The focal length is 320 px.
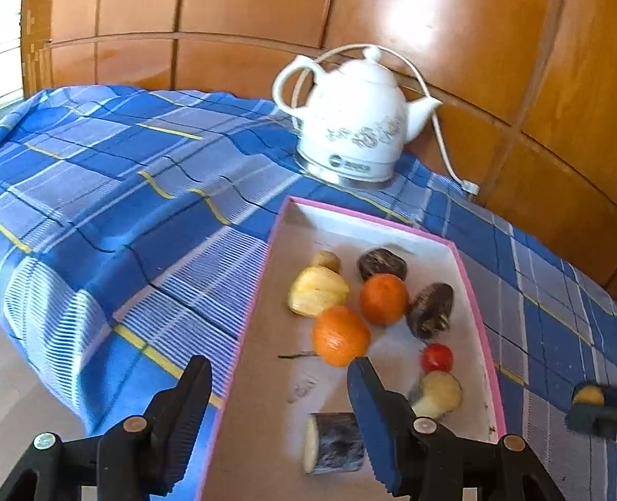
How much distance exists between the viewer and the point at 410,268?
12.41 inches

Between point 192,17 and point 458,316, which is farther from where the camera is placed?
point 192,17

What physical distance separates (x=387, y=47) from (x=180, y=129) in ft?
1.290

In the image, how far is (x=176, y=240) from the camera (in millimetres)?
262

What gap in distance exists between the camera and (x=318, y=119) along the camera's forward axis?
1.312 ft

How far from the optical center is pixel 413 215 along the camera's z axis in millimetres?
403

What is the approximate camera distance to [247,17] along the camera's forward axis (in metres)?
0.531

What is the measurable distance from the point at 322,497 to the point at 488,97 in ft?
1.965

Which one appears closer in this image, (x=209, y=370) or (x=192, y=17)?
(x=209, y=370)

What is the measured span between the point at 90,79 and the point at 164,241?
98.3cm

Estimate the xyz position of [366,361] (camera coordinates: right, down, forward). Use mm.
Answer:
(22, 40, 111)

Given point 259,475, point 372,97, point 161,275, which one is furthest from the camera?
point 372,97

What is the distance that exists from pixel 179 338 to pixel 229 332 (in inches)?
1.40

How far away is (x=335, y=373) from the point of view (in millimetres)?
207

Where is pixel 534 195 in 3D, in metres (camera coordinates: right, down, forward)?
(0.434, -0.115, 0.491)

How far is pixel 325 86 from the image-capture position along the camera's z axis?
1.274 ft

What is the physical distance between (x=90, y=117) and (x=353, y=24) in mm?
542

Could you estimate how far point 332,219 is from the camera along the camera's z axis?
324 millimetres

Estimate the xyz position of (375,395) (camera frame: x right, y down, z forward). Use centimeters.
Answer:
(2.2, 4.4, 9.0)

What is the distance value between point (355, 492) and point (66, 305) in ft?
0.787

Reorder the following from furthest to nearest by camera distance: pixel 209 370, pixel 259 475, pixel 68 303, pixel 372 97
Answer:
pixel 372 97, pixel 68 303, pixel 259 475, pixel 209 370

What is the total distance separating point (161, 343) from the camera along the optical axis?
19.1 centimetres

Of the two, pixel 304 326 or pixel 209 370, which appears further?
pixel 304 326
